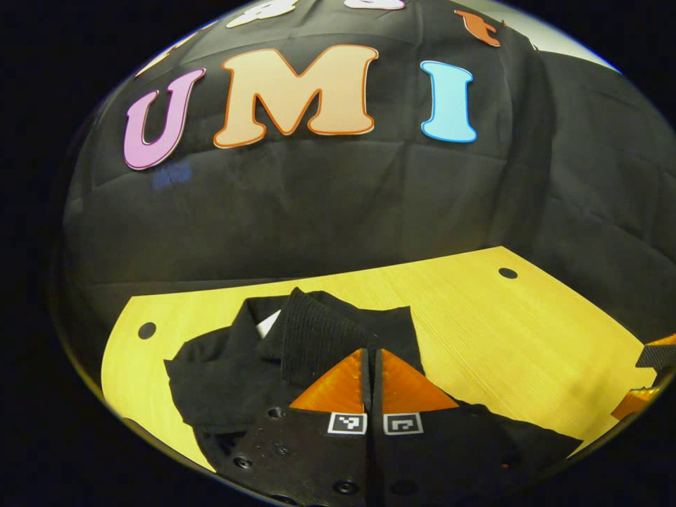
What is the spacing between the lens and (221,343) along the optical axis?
0.28 meters

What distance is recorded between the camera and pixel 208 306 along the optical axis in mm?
369

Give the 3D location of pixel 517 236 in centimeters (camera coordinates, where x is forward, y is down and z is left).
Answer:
(52.9, -6.5, -55.7)

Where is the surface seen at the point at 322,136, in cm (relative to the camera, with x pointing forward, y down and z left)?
(40.9, -27.7, 4.2)

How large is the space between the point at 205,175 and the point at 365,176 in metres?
0.36

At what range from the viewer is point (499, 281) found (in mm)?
404

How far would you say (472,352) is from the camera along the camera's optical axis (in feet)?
0.81

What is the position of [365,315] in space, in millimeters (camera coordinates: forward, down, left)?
(344, 114, -41)

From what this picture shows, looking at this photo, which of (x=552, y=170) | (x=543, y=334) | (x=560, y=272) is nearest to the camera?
(x=543, y=334)

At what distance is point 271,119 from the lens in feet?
1.23

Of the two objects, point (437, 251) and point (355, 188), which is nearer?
point (355, 188)

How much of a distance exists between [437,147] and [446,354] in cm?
49.2

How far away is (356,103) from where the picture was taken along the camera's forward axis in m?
0.38

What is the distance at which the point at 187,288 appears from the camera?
482mm

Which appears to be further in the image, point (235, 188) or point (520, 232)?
point (520, 232)

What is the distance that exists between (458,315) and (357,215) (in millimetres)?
319

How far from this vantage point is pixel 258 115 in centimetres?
36.4

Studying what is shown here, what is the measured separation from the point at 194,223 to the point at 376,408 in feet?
1.77

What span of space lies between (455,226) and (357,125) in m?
0.38

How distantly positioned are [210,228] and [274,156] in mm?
233

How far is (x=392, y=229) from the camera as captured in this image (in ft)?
1.71

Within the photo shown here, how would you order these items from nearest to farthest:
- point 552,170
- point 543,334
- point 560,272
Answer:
1. point 543,334
2. point 552,170
3. point 560,272

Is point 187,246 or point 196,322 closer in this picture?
point 196,322
